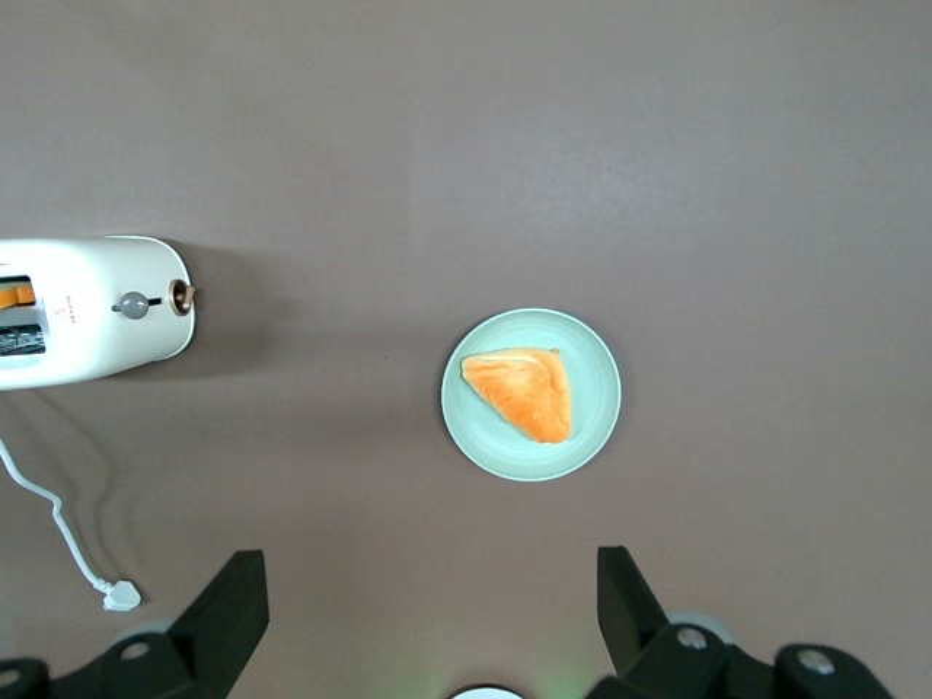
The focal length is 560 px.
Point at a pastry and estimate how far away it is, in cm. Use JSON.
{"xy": [524, 393], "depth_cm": 60.9}
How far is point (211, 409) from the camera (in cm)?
65.6
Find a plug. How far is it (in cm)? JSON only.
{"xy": [120, 594], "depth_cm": 68.2}
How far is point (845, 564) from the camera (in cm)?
68.4
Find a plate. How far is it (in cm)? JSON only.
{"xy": [503, 444], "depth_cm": 64.9}
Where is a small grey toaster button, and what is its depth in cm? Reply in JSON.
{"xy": [133, 305], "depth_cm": 48.8}
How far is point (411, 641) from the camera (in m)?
0.706
